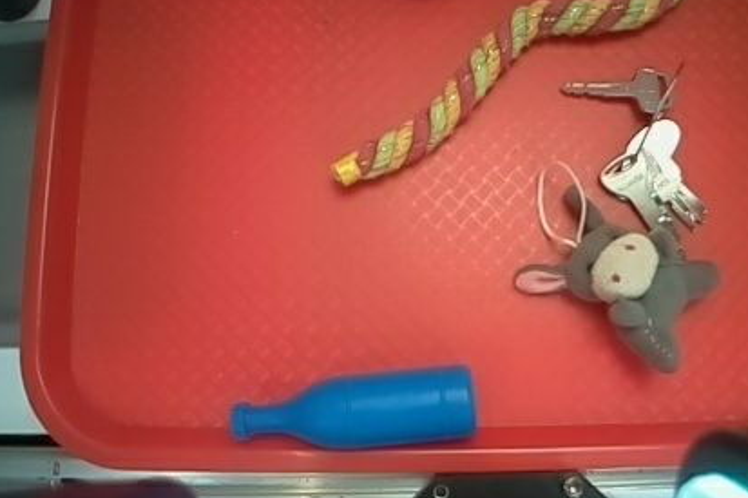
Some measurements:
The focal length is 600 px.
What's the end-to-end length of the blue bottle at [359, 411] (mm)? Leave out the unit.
114

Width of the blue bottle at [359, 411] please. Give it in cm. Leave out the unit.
3.1

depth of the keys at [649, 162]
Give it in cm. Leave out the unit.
29.4

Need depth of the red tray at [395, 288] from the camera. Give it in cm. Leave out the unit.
29.1

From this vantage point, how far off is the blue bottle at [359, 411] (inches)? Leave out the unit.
10.1

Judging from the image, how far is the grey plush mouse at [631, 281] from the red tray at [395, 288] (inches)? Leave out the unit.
4.3

